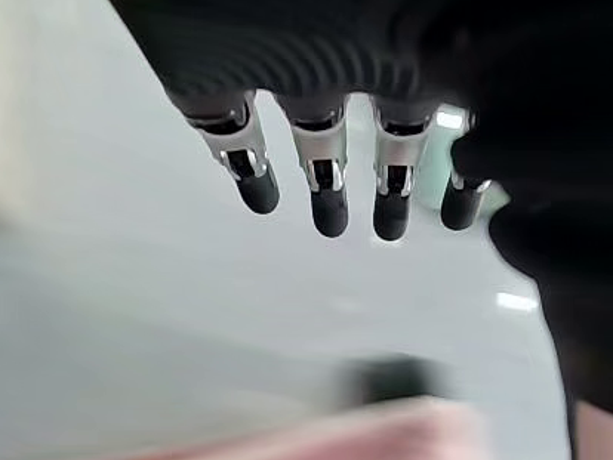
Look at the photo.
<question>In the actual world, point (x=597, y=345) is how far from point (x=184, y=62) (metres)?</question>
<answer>0.086 m</answer>
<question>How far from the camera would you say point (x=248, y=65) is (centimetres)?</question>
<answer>9.3 cm</answer>
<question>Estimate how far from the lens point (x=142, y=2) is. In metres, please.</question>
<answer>0.083 m</answer>
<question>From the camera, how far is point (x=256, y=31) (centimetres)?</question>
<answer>8.1 cm</answer>
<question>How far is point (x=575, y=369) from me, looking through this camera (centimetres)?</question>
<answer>6.6 cm</answer>
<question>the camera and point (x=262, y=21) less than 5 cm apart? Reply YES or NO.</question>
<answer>NO</answer>
